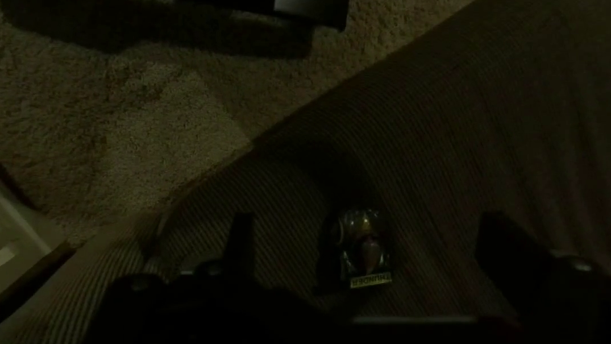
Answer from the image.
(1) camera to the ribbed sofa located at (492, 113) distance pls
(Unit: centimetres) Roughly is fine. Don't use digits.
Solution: Forty-five centimetres.
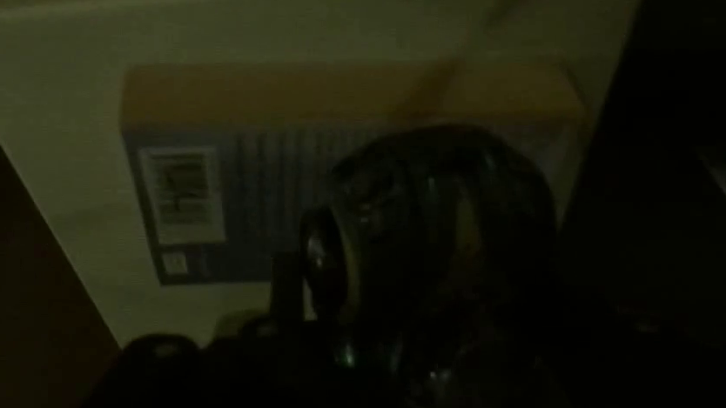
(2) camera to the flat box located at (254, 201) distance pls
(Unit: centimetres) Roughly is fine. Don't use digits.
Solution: Twenty-six centimetres.
